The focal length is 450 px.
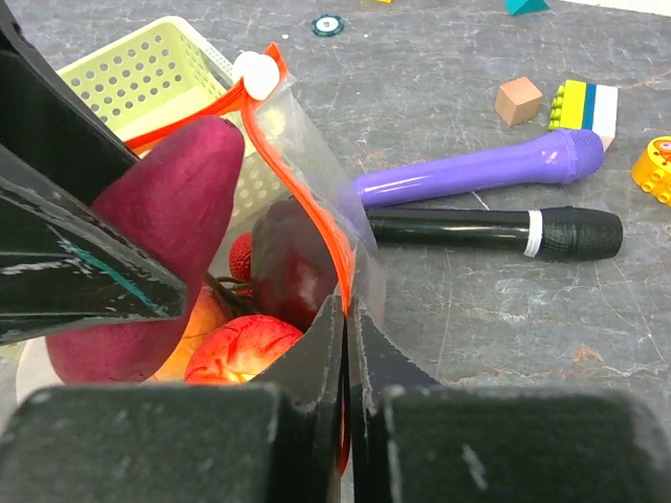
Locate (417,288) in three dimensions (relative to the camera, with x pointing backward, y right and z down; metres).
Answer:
(-0.374, 0.069, 0.031)

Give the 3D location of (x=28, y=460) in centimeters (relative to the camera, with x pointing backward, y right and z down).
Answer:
(-3.1, -2.1, 1.4)

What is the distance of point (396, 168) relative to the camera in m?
0.40

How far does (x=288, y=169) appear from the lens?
151 mm

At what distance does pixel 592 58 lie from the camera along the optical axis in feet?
1.59

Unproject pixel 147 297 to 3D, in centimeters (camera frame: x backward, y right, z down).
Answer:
(-13.8, -5.7, 1.4)

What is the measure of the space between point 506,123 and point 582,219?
149 mm

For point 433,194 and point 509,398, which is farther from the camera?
point 433,194

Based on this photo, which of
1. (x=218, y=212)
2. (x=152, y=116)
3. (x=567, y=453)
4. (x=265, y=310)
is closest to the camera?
(x=567, y=453)

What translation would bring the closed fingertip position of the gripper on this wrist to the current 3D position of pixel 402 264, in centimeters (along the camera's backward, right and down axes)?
(-23.6, 5.4, -0.6)

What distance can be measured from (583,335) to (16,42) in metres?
0.38

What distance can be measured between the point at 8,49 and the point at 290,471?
0.16 m

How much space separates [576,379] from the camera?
1.074 feet

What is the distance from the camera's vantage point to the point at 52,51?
576 mm

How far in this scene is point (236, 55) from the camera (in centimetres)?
54.0

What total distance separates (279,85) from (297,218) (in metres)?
0.09

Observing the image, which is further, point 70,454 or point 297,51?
point 297,51

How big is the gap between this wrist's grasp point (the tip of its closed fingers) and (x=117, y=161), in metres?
0.10

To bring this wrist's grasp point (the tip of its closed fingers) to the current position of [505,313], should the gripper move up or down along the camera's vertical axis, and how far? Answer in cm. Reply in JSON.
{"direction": "down", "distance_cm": 3.3}

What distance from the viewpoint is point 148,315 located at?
14.3 cm

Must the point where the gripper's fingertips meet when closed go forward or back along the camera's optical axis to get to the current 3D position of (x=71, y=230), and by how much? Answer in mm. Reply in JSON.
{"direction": "back", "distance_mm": 34}

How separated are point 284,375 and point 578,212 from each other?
13.27 inches

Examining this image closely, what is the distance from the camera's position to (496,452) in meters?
0.03

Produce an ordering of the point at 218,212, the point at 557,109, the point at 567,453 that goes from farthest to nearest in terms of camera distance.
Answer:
the point at 557,109 → the point at 218,212 → the point at 567,453

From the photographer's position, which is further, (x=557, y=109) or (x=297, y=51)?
(x=297, y=51)

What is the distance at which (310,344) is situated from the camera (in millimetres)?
101

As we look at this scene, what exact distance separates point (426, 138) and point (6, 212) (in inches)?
15.60
